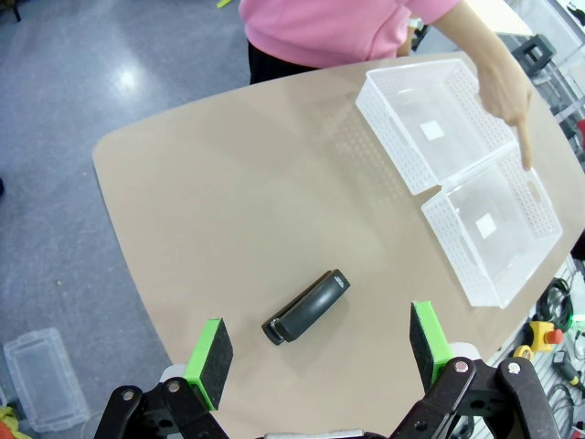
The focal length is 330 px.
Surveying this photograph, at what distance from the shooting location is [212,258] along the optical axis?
0.414 m

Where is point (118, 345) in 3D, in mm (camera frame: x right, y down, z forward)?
(-665, 459, 1085)

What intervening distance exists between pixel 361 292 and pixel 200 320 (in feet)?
0.726

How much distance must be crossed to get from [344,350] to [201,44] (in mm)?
1789

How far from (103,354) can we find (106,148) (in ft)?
3.253

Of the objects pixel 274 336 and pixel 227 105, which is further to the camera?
pixel 227 105

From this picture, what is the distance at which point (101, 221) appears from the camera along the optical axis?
1211mm

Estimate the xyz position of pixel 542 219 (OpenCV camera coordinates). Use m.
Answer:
(0.524, -0.010, 0.559)

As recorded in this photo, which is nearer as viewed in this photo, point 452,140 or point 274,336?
point 274,336

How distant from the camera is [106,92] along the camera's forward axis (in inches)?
55.16

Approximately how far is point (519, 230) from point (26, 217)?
172.8 cm

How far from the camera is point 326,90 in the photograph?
21.55 inches

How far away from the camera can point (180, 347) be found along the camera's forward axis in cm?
37.0

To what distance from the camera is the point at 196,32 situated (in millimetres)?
1651

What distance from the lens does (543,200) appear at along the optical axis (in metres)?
0.545

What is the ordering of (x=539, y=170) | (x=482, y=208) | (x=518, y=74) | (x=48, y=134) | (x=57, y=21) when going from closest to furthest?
(x=518, y=74)
(x=482, y=208)
(x=539, y=170)
(x=48, y=134)
(x=57, y=21)

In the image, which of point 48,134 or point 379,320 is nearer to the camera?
point 379,320

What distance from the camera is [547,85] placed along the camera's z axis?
205.7 centimetres

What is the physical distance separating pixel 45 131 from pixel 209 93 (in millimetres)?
867

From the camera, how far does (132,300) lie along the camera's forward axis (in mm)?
1154

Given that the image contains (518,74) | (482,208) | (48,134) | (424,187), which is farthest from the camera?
(48,134)

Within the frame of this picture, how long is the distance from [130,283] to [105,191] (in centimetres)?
90.1

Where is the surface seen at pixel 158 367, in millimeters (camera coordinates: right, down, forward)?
(-507, 538, 1103)
